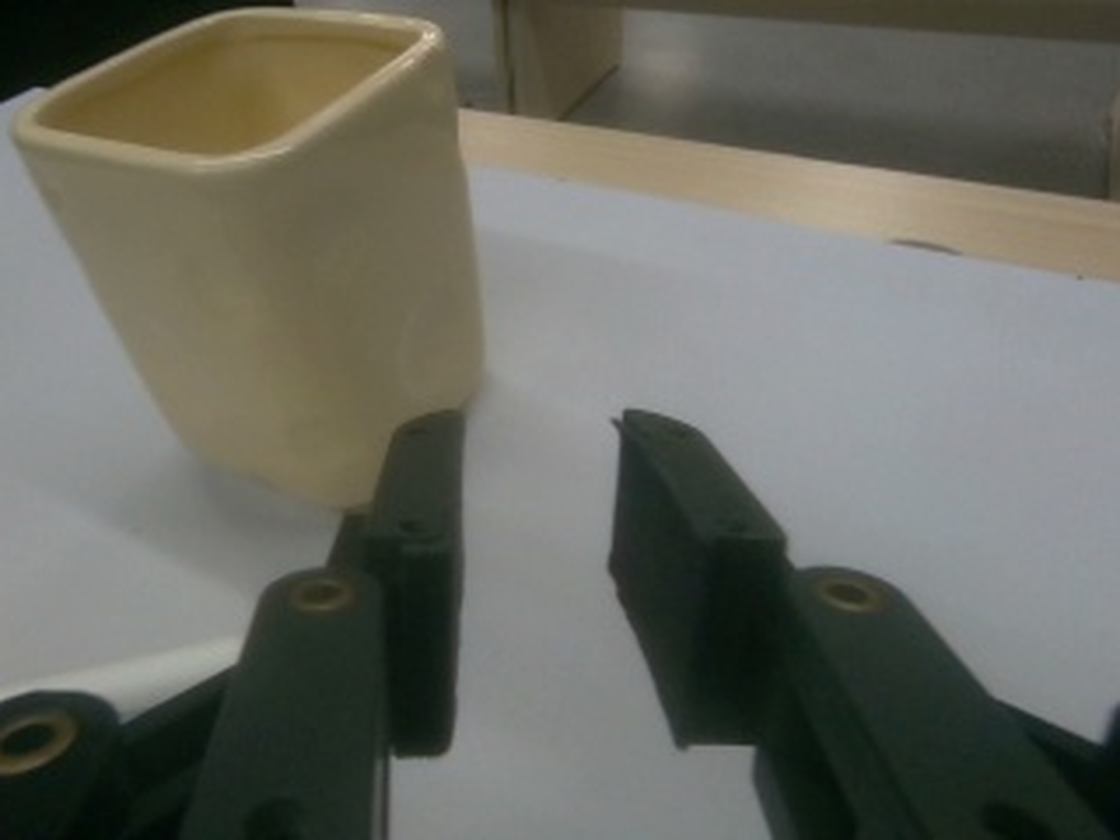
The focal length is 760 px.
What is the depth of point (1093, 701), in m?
0.16
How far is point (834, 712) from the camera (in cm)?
6.1
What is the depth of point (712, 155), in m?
0.39
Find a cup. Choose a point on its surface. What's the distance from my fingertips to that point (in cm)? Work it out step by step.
Where the fingertips would meet: at (531, 464), depth ≈ 11.2 cm
Cup: at (243, 159), depth ≈ 15.2 cm
Forward = object depth - fingertip depth = 15.2 - 11.2 = 4.0 cm
Right of the fingertips ≈ -5.4 cm
Down from the fingertips ≈ -5.9 cm
Straight-line distance = √(forward² + right² + down²) = √(4.0² + (-5.4)² + (-5.9)²) = 8.9 cm
